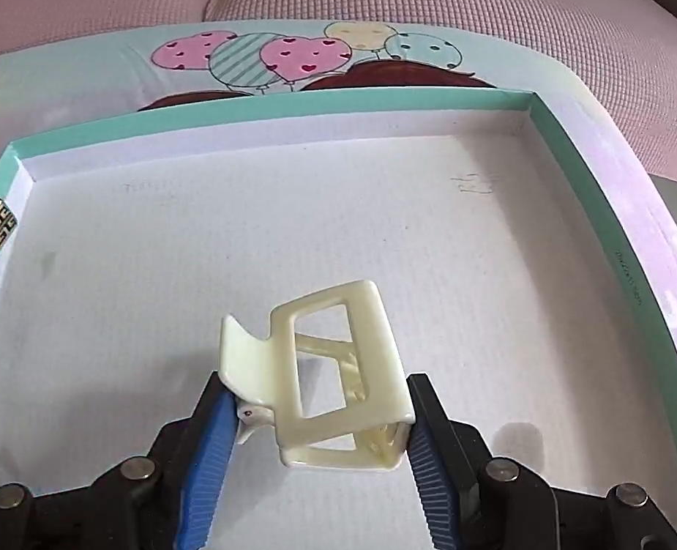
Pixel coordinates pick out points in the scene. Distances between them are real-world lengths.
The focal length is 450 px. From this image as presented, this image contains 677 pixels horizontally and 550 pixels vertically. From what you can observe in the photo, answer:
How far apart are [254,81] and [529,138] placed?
0.556 feet

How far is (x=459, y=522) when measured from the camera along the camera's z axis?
70 mm

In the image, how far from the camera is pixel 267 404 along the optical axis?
11.0 cm

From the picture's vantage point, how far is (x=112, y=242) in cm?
18.9

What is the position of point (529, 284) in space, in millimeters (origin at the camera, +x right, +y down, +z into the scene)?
(83, 4, 184)

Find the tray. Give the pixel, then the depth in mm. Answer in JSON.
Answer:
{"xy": [629, 262], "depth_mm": 163}

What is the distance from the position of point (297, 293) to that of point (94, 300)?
0.289 ft

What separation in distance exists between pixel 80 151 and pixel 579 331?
25.4cm

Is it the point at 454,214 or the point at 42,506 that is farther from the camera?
the point at 454,214

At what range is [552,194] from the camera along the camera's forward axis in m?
0.210

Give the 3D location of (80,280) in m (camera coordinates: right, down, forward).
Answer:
(-0.115, 0.003, 0.177)

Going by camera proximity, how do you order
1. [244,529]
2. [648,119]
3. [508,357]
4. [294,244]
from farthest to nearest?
[648,119], [294,244], [508,357], [244,529]

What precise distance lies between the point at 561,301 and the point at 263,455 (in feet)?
0.450

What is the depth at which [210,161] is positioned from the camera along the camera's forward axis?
0.216 meters

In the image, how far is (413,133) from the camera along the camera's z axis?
0.751ft

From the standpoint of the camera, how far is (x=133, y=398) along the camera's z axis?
152 millimetres

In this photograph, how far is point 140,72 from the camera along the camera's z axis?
27.0 centimetres

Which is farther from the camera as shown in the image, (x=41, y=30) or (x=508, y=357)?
(x=41, y=30)
